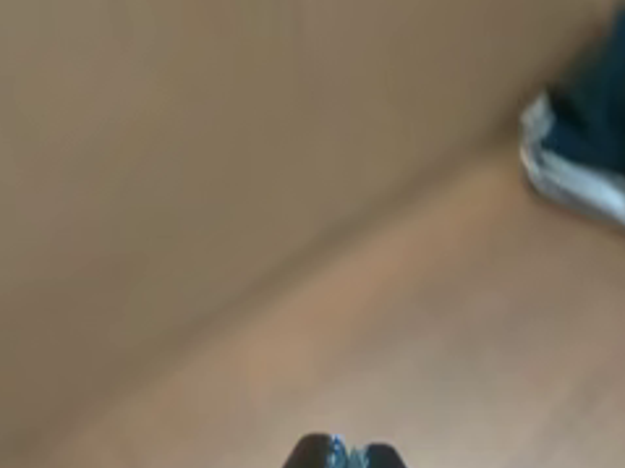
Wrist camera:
- Can you tell if point (79, 275) is more than 51 centimeters away from the camera? (yes/no)
- yes
- Find how much deeper point (336, 163) is than point (134, 118) in this image. (Unit: centimetres)
- ~16.7 centimeters
- So how far is point (359, 192) from point (247, 451), in centimetres?
- ~25.6 centimeters
- depth of point (179, 260)
(Unit: centimetres)
- ~70.8 centimeters
- how far apart point (179, 260) and point (134, 118)
(Unit: centimetres)
- ~15.6 centimeters
